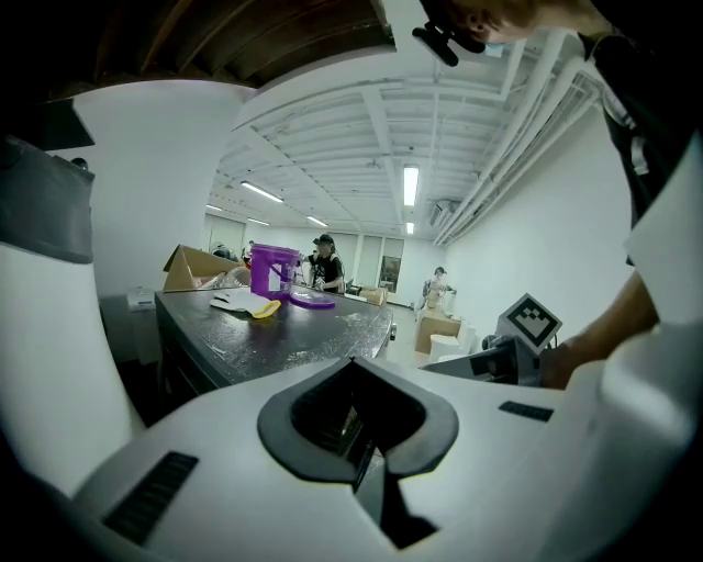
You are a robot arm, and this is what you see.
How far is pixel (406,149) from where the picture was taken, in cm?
Roughly 179.2 cm.
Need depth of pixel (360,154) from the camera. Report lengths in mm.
Roughly 2074 mm.
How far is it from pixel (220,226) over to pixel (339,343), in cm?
Approximately 566.0 cm.
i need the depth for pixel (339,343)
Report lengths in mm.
Maybe 294 mm.
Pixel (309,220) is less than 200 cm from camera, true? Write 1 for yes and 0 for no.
0
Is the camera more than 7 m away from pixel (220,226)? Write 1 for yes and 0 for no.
0
